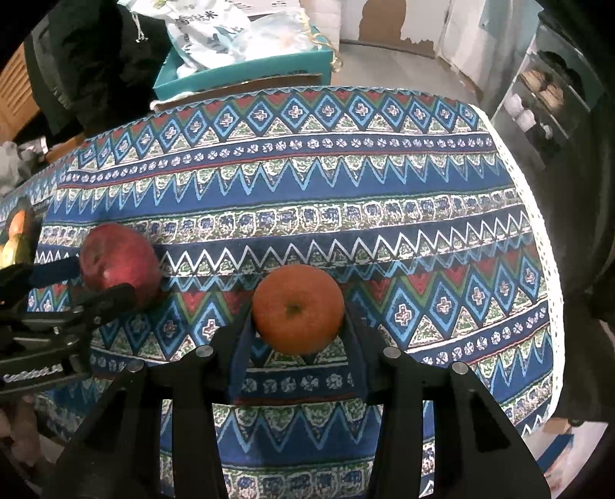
Question: Would sliding the red apple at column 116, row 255 a little rightward in the image bring it nearer to the small round orange fruit at column 298, row 304?
Answer: Yes

Question: If you cropped inward from the right edge of this photo, which would be cut off first, the red apple or the small round orange fruit at column 298, row 304?
Answer: The small round orange fruit

